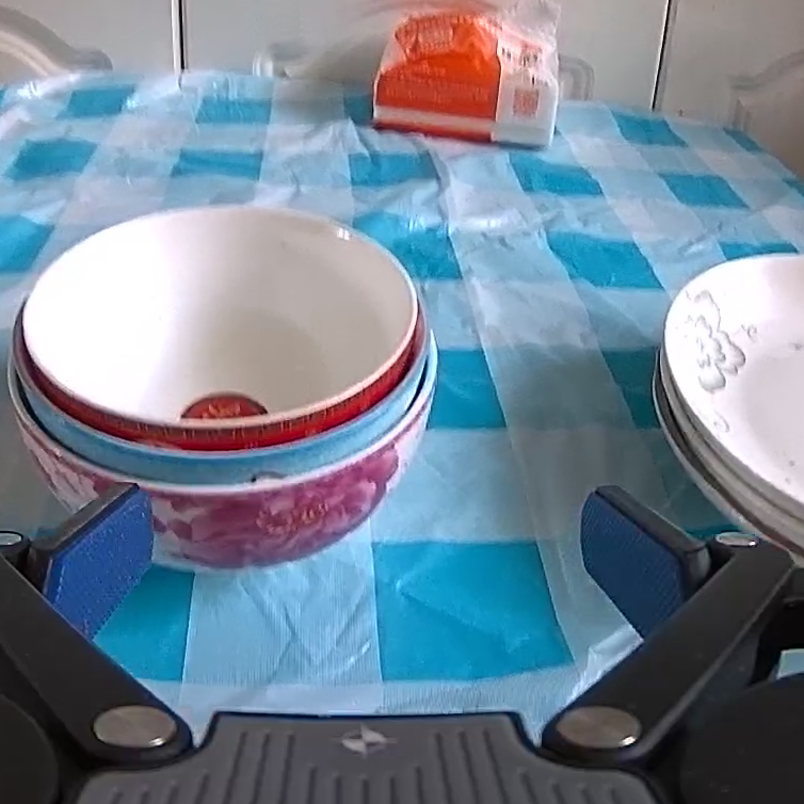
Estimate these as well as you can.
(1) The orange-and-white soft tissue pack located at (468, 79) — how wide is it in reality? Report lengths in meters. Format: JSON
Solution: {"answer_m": 0.127}
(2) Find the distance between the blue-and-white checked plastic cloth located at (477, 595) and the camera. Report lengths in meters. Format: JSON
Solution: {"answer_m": 0.234}
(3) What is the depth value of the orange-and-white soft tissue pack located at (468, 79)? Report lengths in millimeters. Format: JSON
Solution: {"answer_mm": 531}
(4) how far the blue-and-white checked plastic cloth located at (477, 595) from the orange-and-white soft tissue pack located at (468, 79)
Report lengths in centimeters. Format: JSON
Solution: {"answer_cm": 38.5}
